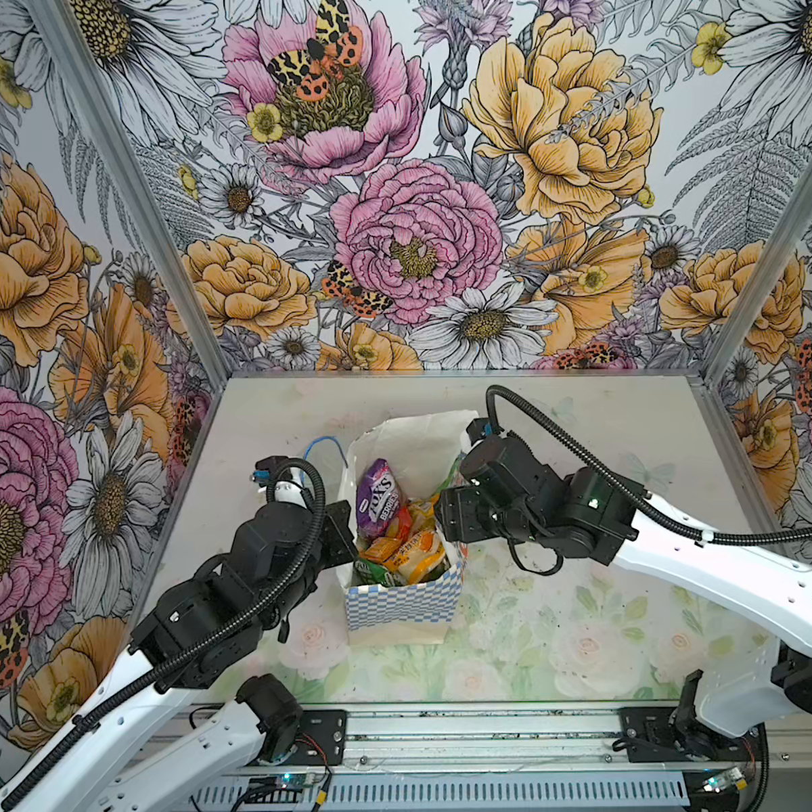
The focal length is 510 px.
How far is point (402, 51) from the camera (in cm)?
77.6
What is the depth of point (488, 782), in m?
0.72
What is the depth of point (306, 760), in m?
0.73
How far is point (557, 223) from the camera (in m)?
0.98
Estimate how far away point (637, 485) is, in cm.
48.8
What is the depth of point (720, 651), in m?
0.84
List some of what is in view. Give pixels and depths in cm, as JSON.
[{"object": "small orange snack packet", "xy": [381, 551], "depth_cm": 80.5}, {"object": "small red orange packet", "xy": [404, 523], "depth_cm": 83.2}, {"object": "purple candy bag", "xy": [379, 501], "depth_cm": 88.1}]
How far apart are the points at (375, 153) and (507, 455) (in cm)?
65.2
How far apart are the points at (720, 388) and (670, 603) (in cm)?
60.6
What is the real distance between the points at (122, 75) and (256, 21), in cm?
23.1
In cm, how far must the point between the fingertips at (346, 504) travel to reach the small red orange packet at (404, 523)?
16.8
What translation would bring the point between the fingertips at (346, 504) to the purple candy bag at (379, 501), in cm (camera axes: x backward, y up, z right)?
-19.4, -2.6, 1.9
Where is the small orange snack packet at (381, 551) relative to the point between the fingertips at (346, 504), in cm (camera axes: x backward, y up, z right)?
-11.7, -9.2, 3.2
